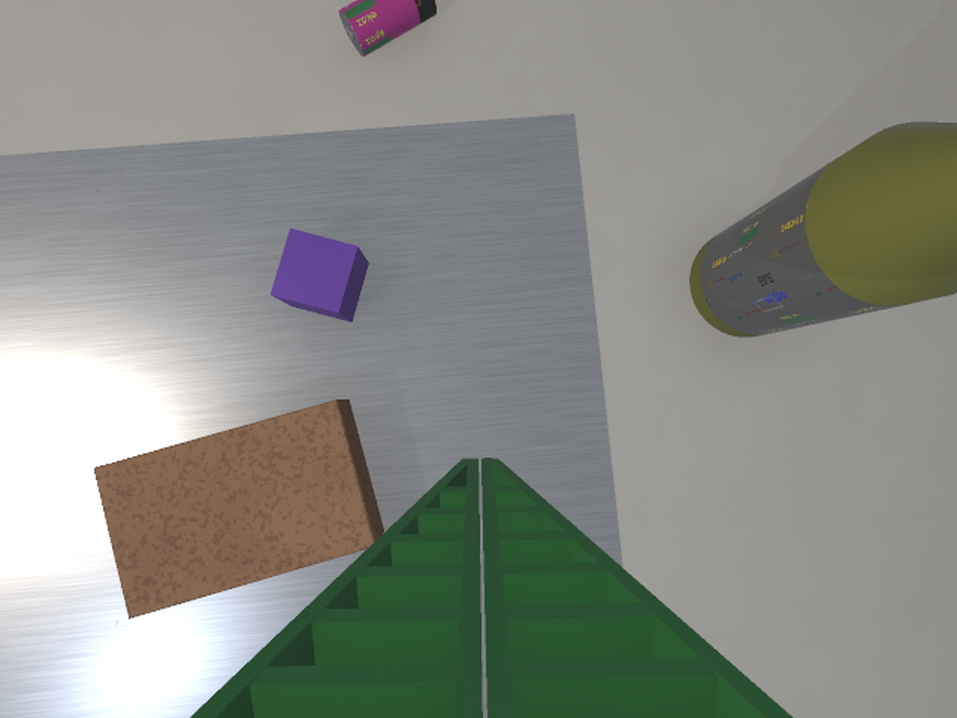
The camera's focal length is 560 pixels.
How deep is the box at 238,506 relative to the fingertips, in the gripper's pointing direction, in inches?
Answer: Approx. 4.5in.
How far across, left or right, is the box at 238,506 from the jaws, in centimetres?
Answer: Probably 12.0cm to the left.
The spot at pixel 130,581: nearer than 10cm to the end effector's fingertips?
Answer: No.
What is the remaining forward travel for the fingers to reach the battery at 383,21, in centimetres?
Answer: Approximately 20.5cm.
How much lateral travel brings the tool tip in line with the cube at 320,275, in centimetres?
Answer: It's 8.0cm to the left.
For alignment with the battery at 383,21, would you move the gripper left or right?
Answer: The answer is left.
